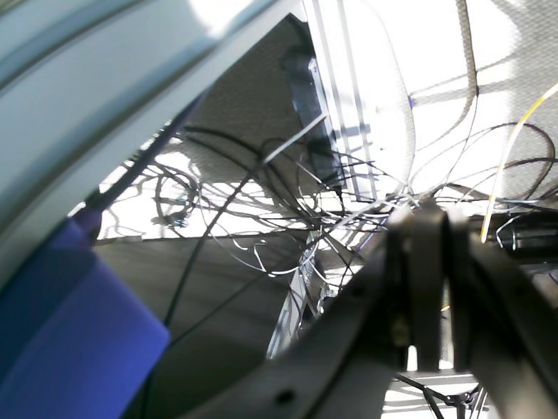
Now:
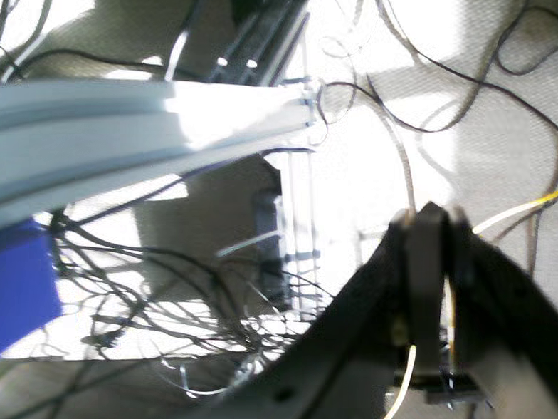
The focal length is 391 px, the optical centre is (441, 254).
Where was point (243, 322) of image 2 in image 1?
[299, 201]
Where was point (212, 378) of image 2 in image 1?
[282, 258]
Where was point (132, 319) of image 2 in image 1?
[192, 201]
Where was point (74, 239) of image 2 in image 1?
hidden
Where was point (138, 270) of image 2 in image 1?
[181, 151]
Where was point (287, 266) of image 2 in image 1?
[335, 145]
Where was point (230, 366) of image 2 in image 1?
[296, 244]
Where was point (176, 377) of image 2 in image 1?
[251, 257]
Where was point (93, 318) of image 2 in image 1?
[155, 200]
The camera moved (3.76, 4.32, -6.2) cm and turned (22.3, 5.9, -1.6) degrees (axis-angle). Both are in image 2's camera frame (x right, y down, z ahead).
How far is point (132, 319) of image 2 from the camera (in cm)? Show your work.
Match in image 1: (192, 201)
Lens distortion: small
Corrected for the turn = (192, 201) rotated by (-22.3, -5.9, 1.6) degrees = (124, 349)
Parallax in y = 349 − 319 = 30 px
Pixels from centre = 349 − 254 = 95 px
Depth = (focal length × move down − pixels from centre × move ahead) ÷ parallax = (391 × 4.32 − 95 × (-6.2)) ÷ 30 = (1689.12 − (-589)) ÷ 30 = 2278.12 ÷ 30 = 75.9 cm
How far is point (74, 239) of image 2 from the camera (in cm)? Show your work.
Match in image 1: hidden, so can't triangulate
Depth by eye ≈ 70.6 cm
